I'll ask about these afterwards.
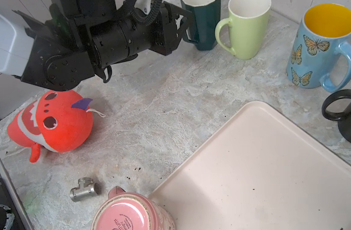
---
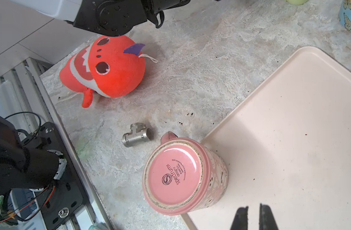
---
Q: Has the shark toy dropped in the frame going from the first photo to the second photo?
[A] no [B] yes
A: A
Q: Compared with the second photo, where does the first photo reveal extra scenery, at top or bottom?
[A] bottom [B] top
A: B
